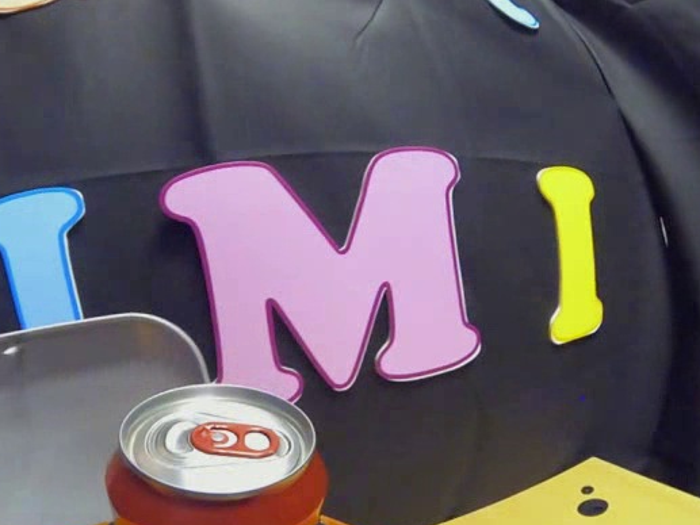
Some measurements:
Input: How far would I have to move to get from point <237, 518> to point <542, 236> in a straight line? Use centimetres.
Output: 62.2
Input: how far away is point <364, 257> from point <544, 483>
Use centimetres.
Output: 61.4
Input: Tell me if point <364, 257> is beyond 36 centimetres from the camera. Yes or no?
Output: Yes
